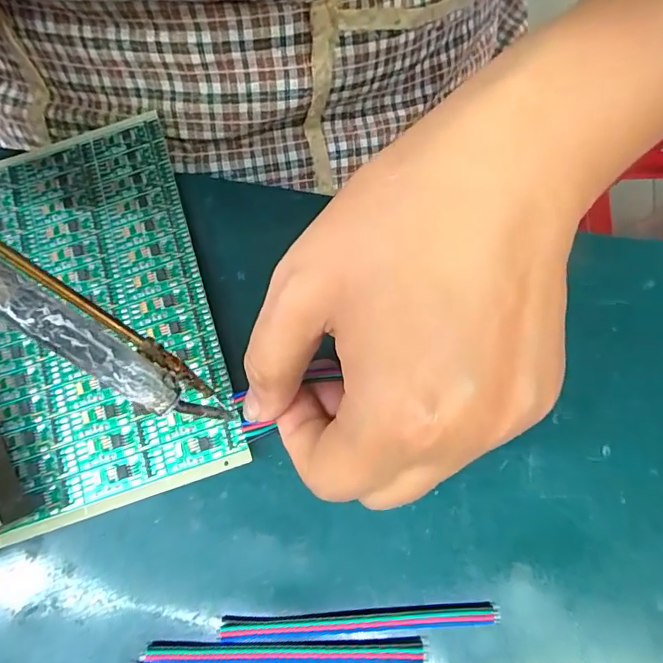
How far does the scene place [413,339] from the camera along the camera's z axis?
119 millimetres

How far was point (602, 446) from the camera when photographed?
187 millimetres

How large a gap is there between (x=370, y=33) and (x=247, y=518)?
0.709 ft

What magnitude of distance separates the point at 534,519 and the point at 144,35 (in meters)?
0.251

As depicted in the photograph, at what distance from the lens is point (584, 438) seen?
189 millimetres

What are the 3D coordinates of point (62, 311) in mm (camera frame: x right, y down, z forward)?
(-77, -6, 138)

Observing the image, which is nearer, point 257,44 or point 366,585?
point 366,585

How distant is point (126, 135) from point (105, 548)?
0.574ft

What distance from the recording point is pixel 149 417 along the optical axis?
0.616ft

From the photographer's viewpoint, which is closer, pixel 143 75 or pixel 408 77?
pixel 143 75

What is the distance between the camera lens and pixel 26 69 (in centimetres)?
23.5

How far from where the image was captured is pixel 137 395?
150mm

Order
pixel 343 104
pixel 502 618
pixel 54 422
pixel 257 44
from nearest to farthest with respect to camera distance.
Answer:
pixel 502 618 → pixel 54 422 → pixel 257 44 → pixel 343 104

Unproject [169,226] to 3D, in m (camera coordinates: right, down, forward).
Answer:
(-0.069, -0.045, 0.208)

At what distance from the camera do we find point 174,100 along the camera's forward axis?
0.740ft

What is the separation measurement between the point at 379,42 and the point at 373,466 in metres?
0.197

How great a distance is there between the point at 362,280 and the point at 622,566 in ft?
0.484

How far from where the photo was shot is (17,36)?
0.221m

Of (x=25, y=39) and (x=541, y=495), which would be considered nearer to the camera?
(x=541, y=495)

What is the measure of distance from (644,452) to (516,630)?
0.270 ft

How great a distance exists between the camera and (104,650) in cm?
16.7

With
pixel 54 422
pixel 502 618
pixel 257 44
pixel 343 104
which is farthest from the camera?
pixel 343 104

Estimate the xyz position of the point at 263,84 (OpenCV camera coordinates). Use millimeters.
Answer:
(-31, -114, 223)
